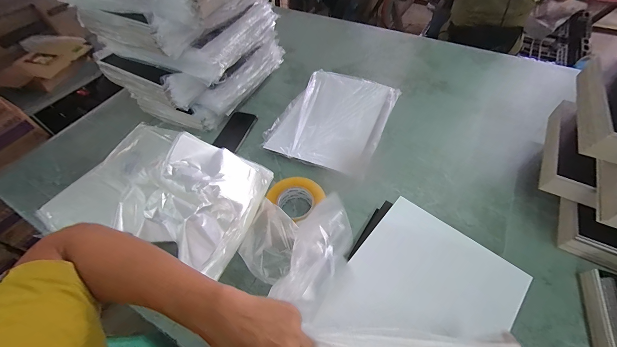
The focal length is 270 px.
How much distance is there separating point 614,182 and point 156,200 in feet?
2.718

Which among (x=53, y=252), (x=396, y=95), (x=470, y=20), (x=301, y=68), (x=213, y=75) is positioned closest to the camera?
(x=53, y=252)

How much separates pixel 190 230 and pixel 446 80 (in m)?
0.882

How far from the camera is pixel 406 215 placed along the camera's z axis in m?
0.544

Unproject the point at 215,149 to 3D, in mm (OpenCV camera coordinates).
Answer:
(-218, -56, 631)

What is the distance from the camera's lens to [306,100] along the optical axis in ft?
2.776

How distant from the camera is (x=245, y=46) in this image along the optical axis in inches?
28.55

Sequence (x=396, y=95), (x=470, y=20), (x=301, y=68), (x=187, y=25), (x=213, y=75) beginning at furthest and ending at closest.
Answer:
(x=470, y=20) → (x=301, y=68) → (x=396, y=95) → (x=213, y=75) → (x=187, y=25)

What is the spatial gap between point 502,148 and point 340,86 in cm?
49.1

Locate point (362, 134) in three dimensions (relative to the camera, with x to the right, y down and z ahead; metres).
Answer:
(0.153, -0.109, 0.754)

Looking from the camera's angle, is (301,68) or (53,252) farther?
(301,68)

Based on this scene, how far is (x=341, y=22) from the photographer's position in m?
1.096

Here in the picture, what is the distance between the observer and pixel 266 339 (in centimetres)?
23.8

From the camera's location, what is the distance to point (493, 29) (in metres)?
1.148

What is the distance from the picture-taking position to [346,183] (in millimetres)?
662

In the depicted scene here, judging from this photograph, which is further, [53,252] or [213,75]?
[213,75]

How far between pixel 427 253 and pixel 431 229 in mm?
51

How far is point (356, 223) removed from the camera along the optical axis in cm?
58.8

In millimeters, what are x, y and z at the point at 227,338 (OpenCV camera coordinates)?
(-72, 147, 240)

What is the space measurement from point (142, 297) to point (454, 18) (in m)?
1.592

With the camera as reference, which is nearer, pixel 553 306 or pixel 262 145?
pixel 553 306

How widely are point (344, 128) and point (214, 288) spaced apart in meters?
0.601

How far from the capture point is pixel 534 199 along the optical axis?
619 millimetres
